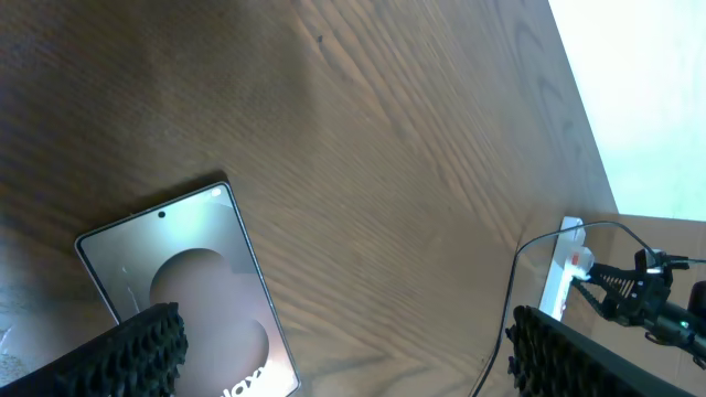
Which is closer to the camera if you compare the spot at pixel <171, 264> and the spot at pixel <472, 287>?
Answer: The spot at pixel <171, 264>, it seems.
Estimate the distance from the camera to the spot at pixel <470, 245>. Use inches.
Answer: The camera is 17.0 inches from the spot at pixel <470, 245>.
what is distance of the spot at pixel <309, 264> to the camera
Use inches.
Answer: Maybe 10.5 inches.
From the camera's point of view, which is nearer: the spot at pixel <96, 356> or the spot at pixel <385, 41>?
Answer: The spot at pixel <96, 356>, it seems.
